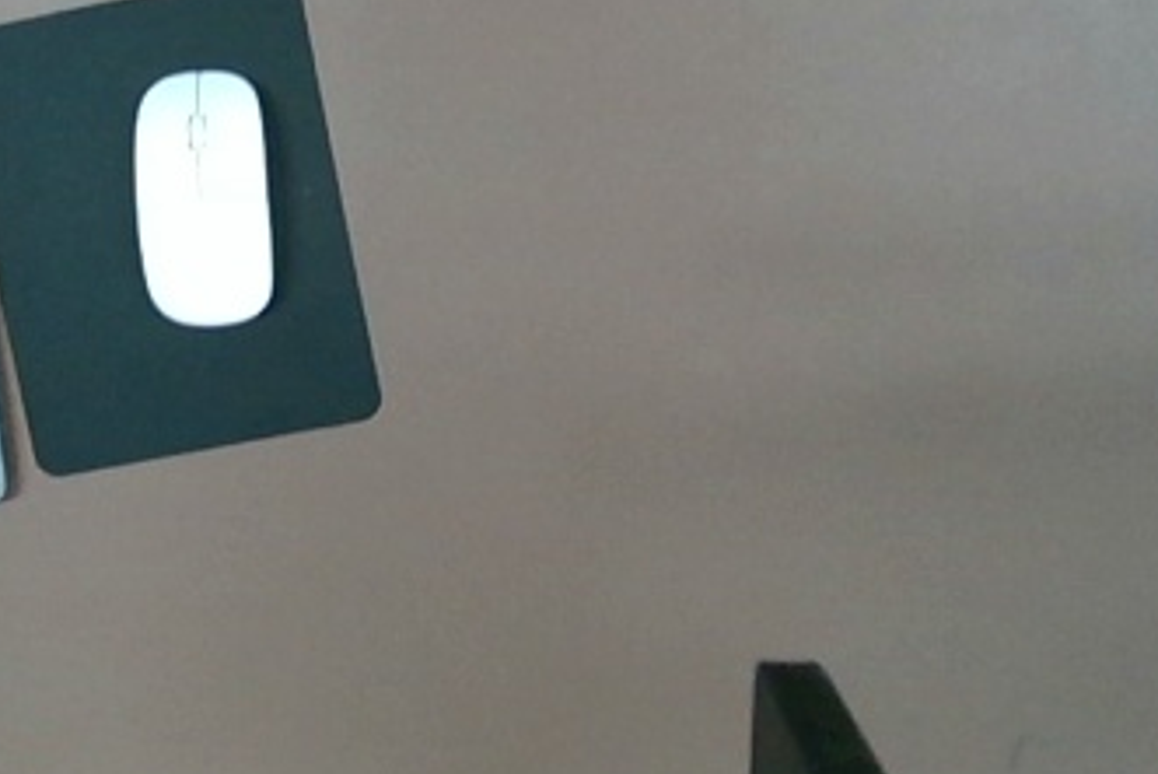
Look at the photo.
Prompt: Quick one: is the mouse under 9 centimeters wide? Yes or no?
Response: yes

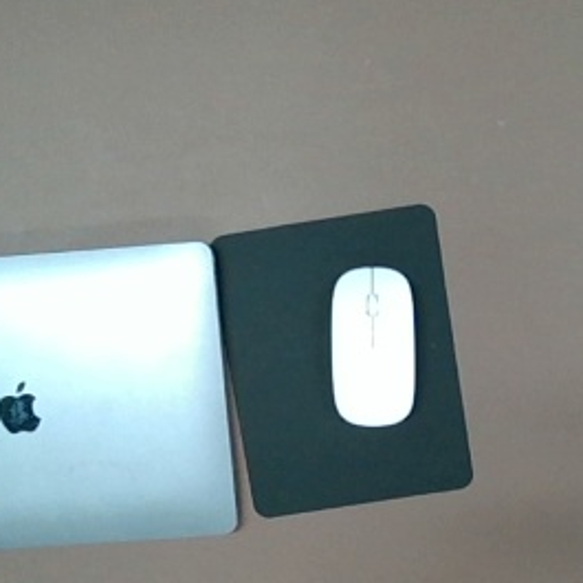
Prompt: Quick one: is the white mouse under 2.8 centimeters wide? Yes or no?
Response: no

